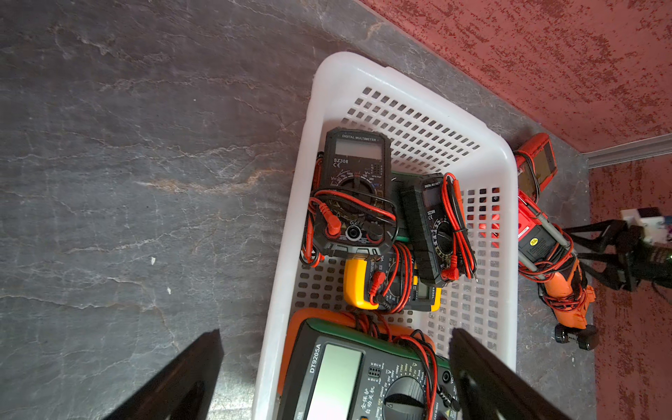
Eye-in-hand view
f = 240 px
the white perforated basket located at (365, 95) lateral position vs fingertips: 1.2 inches right
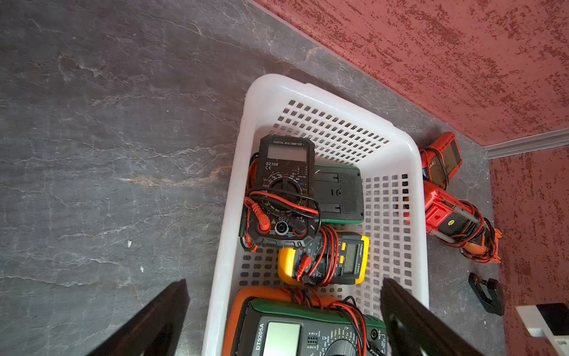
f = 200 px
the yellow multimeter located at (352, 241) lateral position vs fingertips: 4.0 inches right
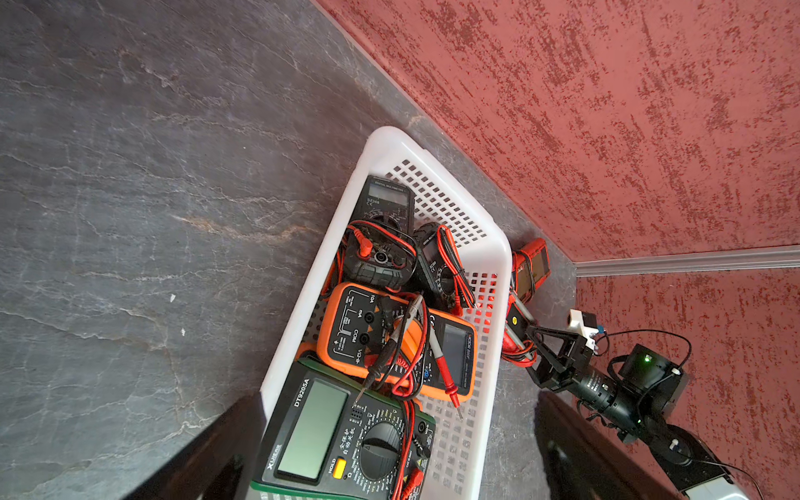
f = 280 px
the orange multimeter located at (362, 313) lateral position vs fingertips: 1.3 inches left
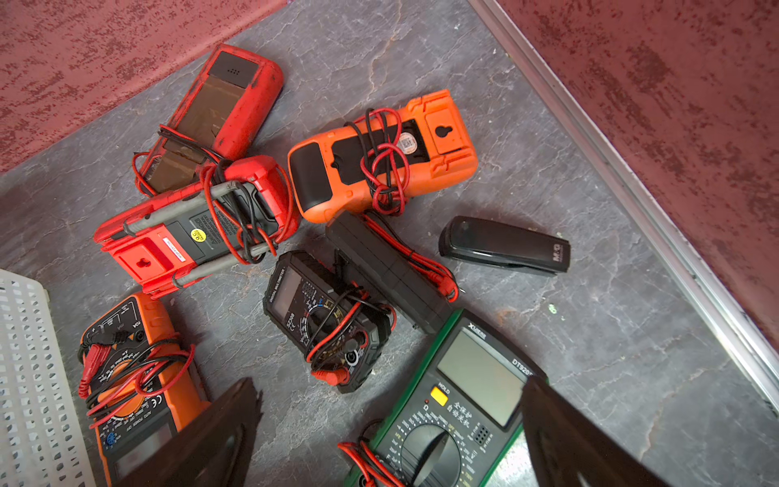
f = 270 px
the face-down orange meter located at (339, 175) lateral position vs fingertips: 1.7 inches left
